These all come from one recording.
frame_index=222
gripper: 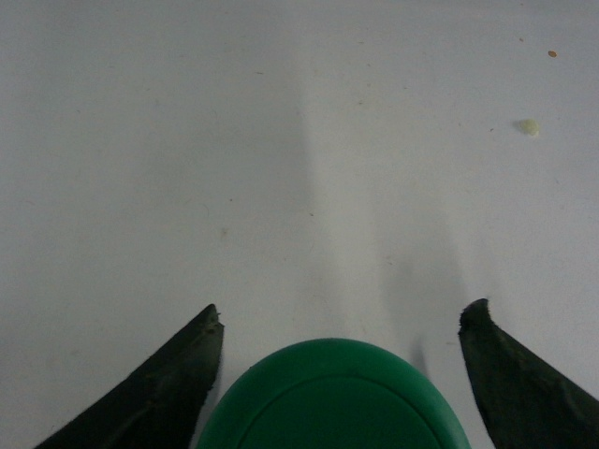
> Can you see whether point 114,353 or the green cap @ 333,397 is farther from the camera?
Point 114,353.
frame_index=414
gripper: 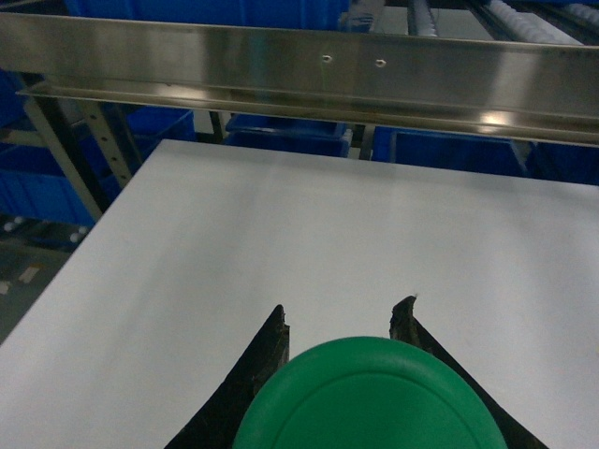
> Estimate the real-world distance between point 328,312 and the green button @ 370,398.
About 31.4 centimeters.
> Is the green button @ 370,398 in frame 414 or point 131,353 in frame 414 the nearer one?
The green button @ 370,398 in frame 414.
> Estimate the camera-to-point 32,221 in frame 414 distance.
About 118.6 centimeters.
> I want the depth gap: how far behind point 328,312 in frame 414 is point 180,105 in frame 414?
About 10.2 centimeters.
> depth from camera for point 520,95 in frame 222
About 18.2 centimeters.
